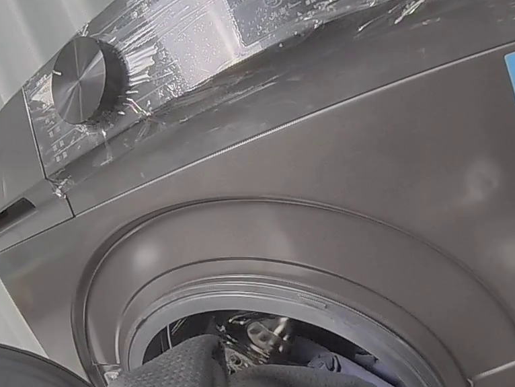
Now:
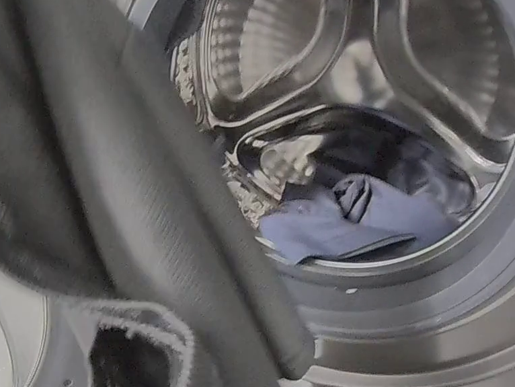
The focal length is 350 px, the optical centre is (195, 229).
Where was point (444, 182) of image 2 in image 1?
hidden
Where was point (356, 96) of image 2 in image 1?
hidden
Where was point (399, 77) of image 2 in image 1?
hidden
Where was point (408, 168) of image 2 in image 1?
hidden
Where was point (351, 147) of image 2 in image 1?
hidden
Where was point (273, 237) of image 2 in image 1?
out of view
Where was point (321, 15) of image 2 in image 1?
hidden
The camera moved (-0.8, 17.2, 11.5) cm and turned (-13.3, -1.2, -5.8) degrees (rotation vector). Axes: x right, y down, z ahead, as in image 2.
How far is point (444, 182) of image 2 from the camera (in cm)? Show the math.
Same point in image 1: hidden, so can't triangulate
Estimated depth ≈ 43.3 cm
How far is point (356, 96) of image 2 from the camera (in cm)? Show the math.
Same point in image 1: hidden, so can't triangulate
Estimated depth ≈ 43.9 cm
